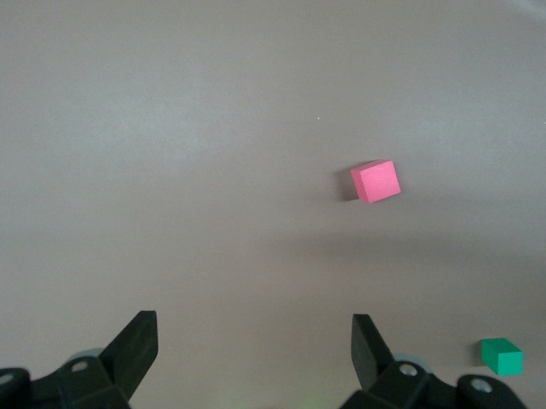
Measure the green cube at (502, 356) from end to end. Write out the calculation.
True size ≈ 7.2 cm
Endpoints: (502, 338), (502, 375)
Size in pixels = 375 − 338 = 37 px
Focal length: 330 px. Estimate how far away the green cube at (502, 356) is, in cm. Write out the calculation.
Distance from the camera = focal length × true size / size in pixels = 330 × 7.2 / 37 = 64.2 cm
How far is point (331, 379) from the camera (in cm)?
69.8
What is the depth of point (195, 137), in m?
0.610
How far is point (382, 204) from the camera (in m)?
0.640
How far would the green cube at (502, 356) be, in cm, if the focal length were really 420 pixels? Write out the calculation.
Distance from the camera = focal length × true size / size in pixels = 420 × 7.2 / 37 = 81.7 cm
